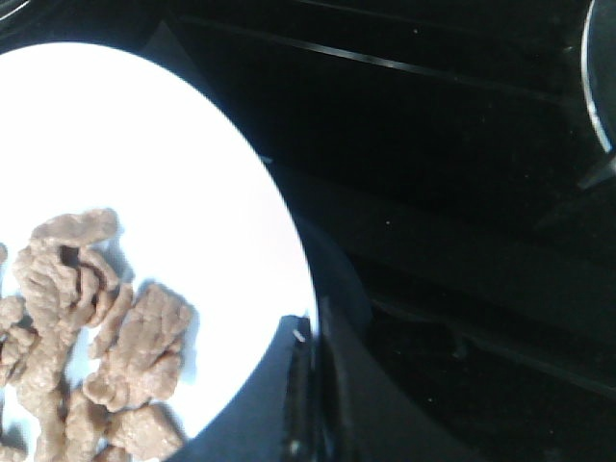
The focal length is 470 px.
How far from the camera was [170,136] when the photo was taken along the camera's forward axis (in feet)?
0.438

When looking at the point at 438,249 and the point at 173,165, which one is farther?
the point at 438,249

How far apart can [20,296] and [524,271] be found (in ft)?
0.584

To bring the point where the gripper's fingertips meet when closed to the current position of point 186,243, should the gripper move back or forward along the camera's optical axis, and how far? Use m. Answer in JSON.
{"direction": "forward", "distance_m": 0.027}

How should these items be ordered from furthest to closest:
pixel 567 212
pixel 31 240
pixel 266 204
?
pixel 567 212, pixel 31 240, pixel 266 204

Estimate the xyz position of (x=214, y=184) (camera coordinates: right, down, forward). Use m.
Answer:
(-0.025, -0.010, 0.133)

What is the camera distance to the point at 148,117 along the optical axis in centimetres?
13.3

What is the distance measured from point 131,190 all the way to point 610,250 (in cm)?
16.9

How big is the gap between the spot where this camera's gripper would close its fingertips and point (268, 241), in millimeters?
31

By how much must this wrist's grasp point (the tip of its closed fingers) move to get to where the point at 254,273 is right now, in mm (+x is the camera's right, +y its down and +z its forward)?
(-17, -17, 15)

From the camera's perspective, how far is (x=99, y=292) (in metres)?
0.152

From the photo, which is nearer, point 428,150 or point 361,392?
point 361,392

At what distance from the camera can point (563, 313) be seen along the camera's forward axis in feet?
0.566

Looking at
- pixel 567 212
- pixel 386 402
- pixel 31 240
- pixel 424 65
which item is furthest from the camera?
pixel 424 65

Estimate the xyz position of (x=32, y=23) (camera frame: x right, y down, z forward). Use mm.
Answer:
(-148, -107, 260)

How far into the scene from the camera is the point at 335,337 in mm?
98

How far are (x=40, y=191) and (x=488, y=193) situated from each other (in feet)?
0.538

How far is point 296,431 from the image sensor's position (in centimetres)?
6.8

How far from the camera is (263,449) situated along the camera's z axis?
2.51 inches

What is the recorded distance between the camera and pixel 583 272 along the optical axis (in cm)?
17.5

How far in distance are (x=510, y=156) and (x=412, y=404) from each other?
145 millimetres

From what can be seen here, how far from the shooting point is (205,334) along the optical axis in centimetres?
14.3

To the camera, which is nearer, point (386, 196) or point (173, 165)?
point (173, 165)

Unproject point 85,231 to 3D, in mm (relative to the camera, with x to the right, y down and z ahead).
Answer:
(-70, 4, 152)

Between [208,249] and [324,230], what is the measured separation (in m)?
0.071

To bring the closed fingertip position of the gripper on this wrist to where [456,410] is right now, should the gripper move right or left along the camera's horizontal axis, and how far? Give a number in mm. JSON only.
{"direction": "right", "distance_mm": 51}

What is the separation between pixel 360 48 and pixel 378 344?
132mm
